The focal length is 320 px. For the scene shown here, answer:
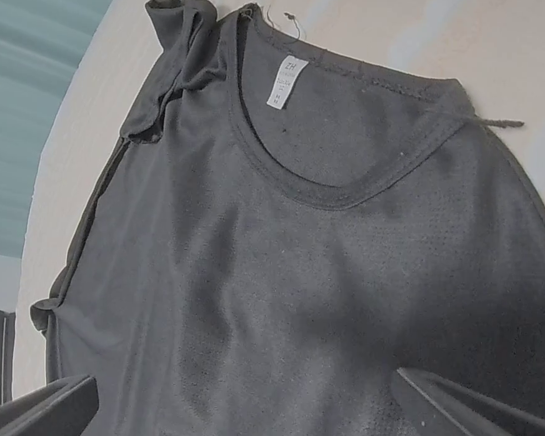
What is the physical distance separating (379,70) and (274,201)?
8.2 cm

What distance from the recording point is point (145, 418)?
7.86 inches

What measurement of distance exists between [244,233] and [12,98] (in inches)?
71.86

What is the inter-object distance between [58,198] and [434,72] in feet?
2.40

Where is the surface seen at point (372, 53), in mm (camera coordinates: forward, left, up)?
(144, -49, 78)

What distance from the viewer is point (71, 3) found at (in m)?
1.11

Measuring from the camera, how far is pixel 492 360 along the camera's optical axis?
0.08m

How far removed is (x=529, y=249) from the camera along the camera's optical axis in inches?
3.40

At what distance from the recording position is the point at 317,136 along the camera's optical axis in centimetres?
15.7

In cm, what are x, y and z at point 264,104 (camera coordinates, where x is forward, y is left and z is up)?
(19.1, 0.4, 6.9)

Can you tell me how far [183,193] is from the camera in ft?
0.68

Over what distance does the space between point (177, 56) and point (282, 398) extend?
272mm

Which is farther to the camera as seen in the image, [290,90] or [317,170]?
[290,90]

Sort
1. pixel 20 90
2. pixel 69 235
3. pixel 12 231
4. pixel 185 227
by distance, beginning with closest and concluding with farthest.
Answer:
pixel 185 227, pixel 69 235, pixel 20 90, pixel 12 231

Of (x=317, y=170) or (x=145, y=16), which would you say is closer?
(x=317, y=170)

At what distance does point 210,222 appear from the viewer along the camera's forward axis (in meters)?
0.19

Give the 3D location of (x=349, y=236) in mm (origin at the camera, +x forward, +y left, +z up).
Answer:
(133, -32, -8)

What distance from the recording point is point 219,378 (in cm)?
15.9

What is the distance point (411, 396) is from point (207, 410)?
0.390 ft

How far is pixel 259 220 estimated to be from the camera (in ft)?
0.57

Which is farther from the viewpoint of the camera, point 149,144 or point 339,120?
point 149,144

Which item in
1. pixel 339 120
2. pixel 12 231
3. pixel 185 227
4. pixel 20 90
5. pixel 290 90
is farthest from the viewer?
pixel 12 231

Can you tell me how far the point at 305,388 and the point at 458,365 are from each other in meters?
0.06
